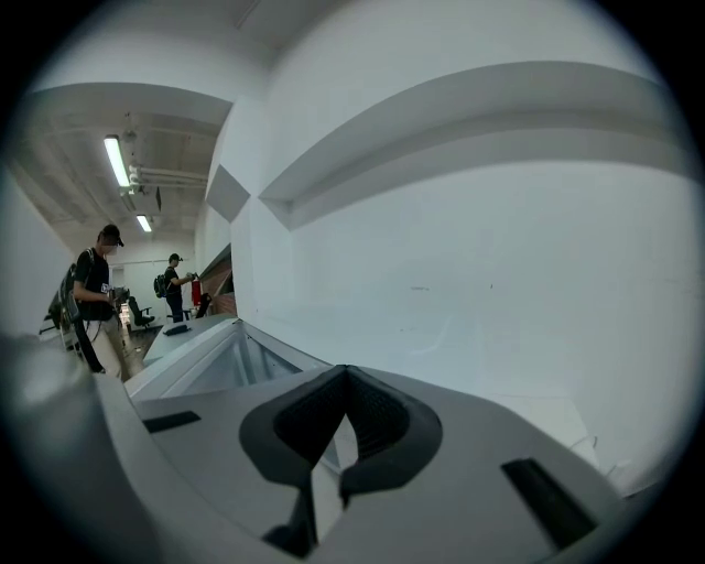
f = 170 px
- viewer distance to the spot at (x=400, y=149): 40.0 cm
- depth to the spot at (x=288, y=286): 75.4 cm
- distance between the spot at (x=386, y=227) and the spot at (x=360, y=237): 9.2 cm
